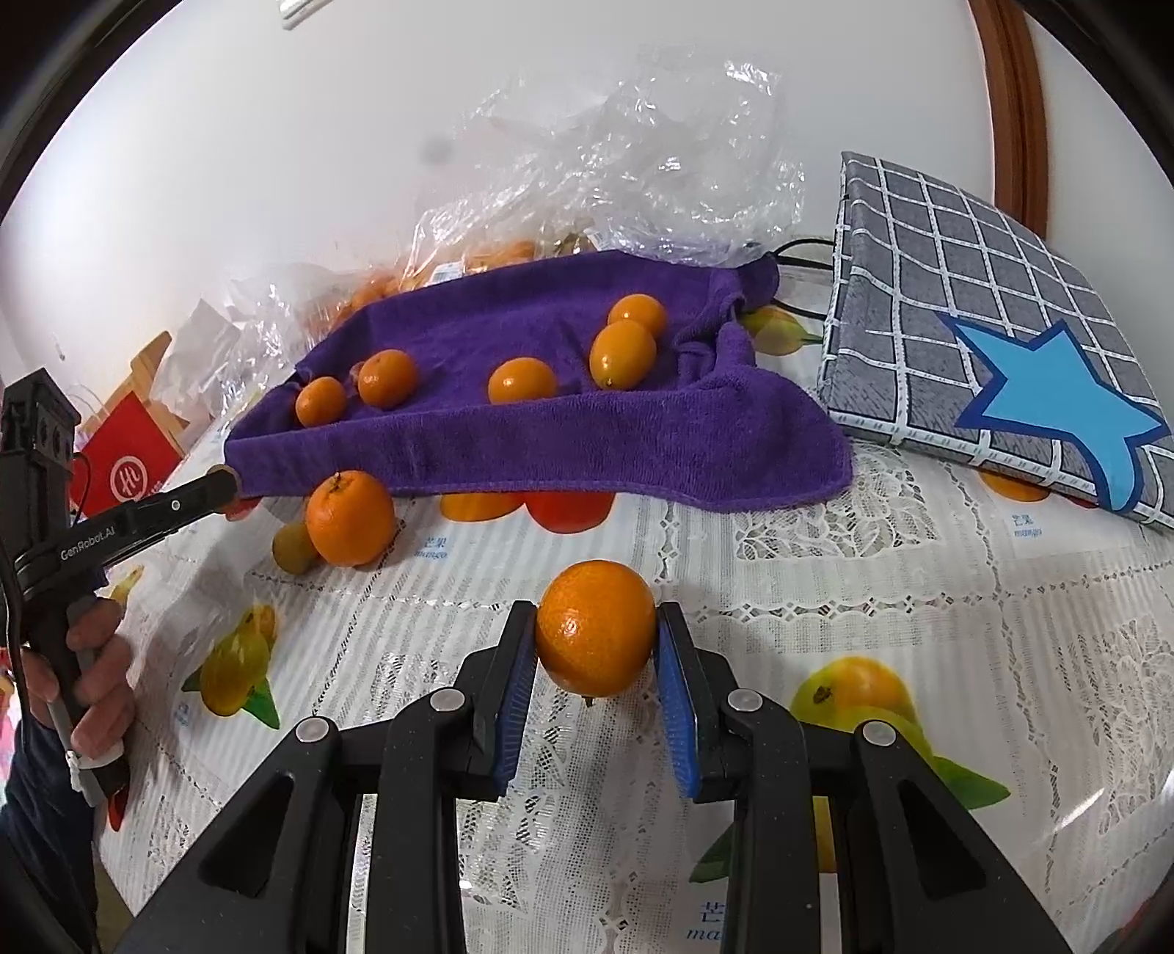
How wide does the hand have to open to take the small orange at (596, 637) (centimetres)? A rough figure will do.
3 centimetres
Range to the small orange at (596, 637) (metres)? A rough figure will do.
0.10 metres
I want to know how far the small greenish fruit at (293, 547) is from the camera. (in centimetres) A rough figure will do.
18 centimetres
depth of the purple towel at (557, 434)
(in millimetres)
175 millimetres
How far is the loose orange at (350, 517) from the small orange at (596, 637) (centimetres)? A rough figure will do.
12 centimetres
